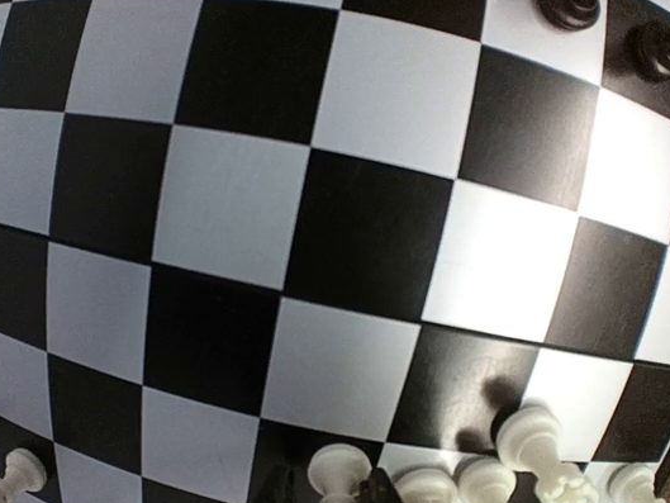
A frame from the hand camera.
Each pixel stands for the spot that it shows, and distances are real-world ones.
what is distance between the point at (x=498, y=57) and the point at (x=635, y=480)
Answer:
About 12.4cm
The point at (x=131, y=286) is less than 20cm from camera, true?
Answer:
Yes
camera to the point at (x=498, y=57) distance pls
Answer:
About 8.4cm
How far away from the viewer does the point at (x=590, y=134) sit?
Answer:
About 8.5cm
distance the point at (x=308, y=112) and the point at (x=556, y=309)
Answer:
About 7.3cm
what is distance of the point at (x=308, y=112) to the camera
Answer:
About 8.7cm
